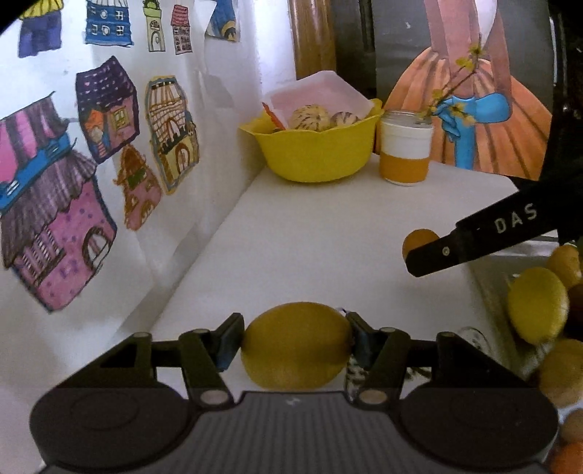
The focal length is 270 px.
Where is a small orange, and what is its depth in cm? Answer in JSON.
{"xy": [418, 237], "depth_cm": 17.7}
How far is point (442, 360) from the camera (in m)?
0.071
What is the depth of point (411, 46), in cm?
48.3
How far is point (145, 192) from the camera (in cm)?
17.3
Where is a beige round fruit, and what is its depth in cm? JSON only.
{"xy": [296, 346], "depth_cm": 11.8}
